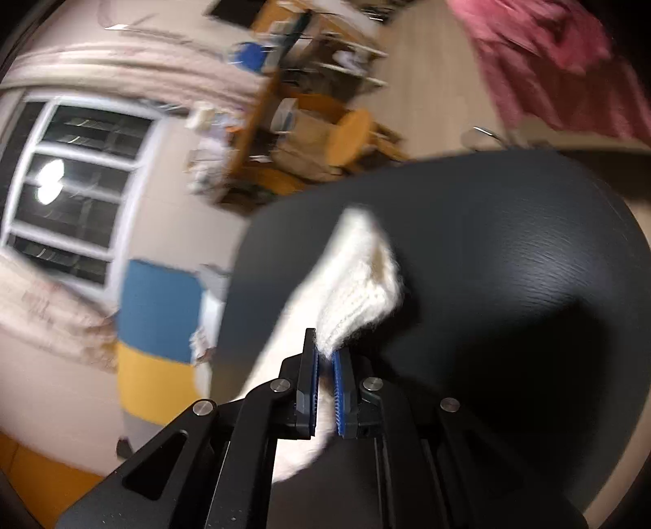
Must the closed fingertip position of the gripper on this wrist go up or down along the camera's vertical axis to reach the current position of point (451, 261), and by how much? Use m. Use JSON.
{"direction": "up", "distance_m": 0.042}

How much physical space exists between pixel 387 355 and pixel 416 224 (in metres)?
0.082

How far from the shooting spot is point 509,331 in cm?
8.5

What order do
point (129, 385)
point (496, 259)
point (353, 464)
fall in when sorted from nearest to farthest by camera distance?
point (496, 259), point (353, 464), point (129, 385)

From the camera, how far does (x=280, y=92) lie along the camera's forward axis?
0.835 metres

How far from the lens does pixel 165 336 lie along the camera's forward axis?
3.003 ft

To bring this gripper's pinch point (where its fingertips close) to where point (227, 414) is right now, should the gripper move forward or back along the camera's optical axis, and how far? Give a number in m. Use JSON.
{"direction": "back", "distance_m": 0.060}

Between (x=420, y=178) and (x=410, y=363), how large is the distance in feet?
0.381

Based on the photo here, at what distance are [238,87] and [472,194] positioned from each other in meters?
1.375

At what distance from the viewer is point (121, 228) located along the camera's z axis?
1.028 metres

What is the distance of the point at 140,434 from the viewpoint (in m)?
0.875

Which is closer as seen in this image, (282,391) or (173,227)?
(282,391)

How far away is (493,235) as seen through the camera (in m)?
0.101

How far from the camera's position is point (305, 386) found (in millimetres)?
79

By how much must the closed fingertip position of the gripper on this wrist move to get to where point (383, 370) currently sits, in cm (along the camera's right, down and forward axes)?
(3.7, 2.3, 1.0)

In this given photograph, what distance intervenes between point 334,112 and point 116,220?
1281mm

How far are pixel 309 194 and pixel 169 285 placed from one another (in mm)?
914

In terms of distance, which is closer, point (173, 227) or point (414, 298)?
point (414, 298)

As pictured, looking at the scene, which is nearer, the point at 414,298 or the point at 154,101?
the point at 414,298

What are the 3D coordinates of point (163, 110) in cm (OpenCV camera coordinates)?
(-94.1, -96.8, 103.8)

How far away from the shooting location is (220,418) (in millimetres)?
67

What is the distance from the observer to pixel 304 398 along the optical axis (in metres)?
0.074

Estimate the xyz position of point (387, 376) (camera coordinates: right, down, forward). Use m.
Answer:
(0.040, 0.062, 0.135)

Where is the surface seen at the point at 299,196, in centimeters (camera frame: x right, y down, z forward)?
(-2.7, -9.6, 31.0)

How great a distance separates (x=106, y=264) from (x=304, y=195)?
4.539ft

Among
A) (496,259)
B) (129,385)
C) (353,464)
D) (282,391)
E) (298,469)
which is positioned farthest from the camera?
(129,385)

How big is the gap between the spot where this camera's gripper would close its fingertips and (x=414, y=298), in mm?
57
